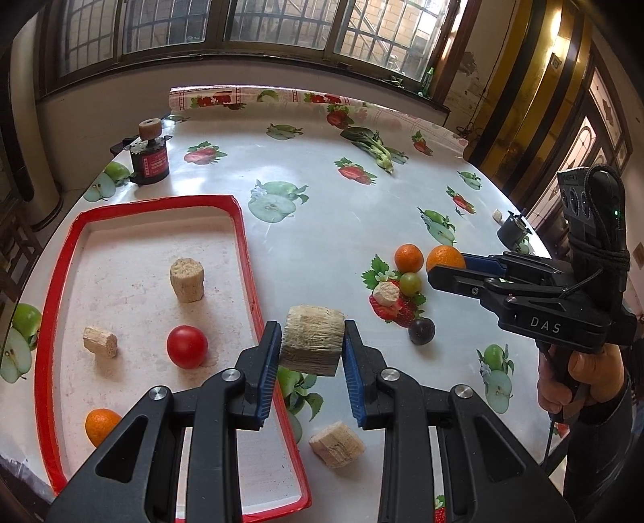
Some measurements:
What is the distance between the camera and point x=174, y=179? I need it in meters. 0.313 meters.
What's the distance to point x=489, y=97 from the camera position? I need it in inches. 38.1 inches.
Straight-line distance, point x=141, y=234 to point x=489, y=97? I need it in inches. 71.3 inches.
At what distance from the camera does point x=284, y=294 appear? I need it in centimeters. 23.4 centimeters.
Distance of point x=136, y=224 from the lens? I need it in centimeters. 23.8 centimeters.
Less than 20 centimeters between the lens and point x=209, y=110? No.
